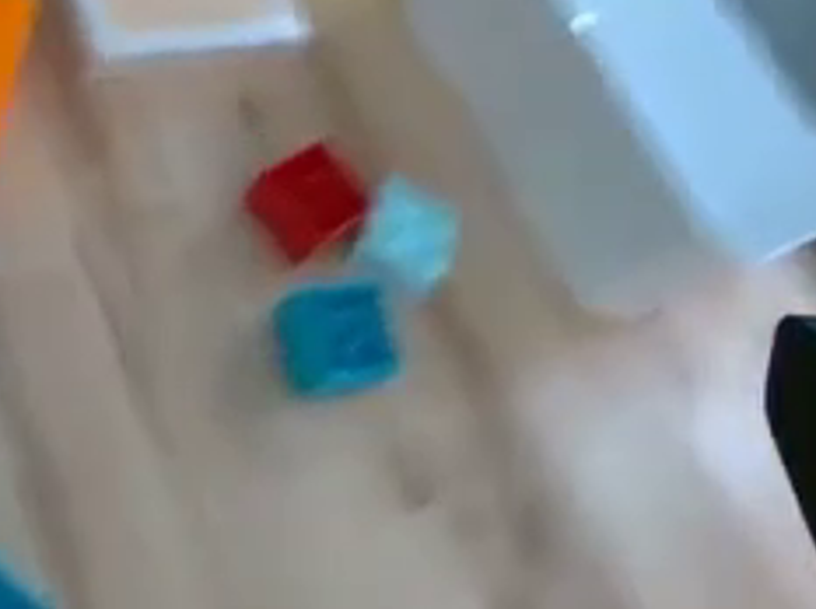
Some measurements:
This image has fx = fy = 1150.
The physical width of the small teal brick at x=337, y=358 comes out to 4 centimeters.
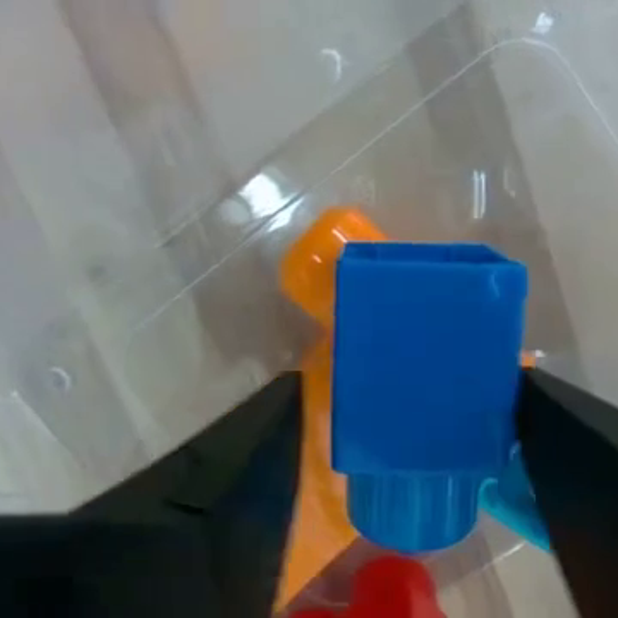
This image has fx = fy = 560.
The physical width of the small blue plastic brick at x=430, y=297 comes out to 3 centimeters.
